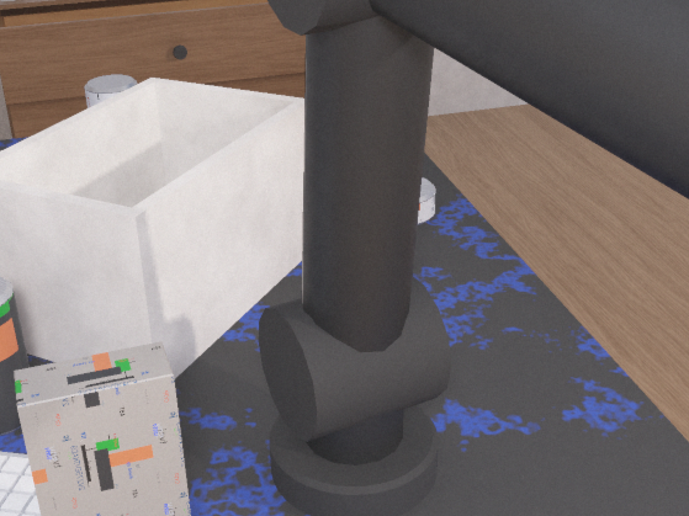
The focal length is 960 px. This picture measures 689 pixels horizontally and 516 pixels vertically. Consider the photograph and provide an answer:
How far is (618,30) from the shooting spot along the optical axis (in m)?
0.356

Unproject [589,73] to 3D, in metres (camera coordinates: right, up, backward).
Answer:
(0.092, 0.070, -0.365)

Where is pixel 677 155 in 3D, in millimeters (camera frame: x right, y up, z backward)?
(117, 36, -342)

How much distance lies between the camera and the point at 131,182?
1.034 m

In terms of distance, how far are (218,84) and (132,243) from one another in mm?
1254

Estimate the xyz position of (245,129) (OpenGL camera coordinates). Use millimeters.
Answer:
(-105, 136, -1012)

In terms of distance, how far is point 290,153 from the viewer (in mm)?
955

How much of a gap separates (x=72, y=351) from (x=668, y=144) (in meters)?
0.630

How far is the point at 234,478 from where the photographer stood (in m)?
0.723

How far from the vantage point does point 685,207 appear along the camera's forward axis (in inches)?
110.57

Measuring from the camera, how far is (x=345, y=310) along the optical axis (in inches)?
24.24

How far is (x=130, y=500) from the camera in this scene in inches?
22.29

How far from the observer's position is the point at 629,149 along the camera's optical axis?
365mm

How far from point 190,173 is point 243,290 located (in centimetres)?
15.4

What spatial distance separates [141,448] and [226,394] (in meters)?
0.266

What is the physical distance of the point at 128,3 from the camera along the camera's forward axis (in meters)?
2.113
